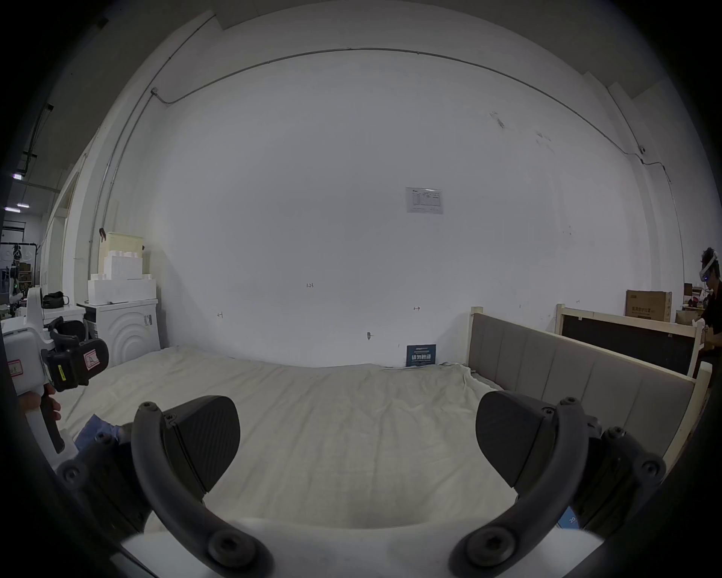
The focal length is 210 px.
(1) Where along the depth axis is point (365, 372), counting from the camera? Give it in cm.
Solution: 106.7 cm
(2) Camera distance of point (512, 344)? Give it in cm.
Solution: 68.1 cm
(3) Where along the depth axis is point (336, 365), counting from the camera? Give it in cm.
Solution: 119.7 cm
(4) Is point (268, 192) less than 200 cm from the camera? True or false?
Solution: True
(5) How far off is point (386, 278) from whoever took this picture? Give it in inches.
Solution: 46.4 in
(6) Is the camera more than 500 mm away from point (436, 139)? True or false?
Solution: True
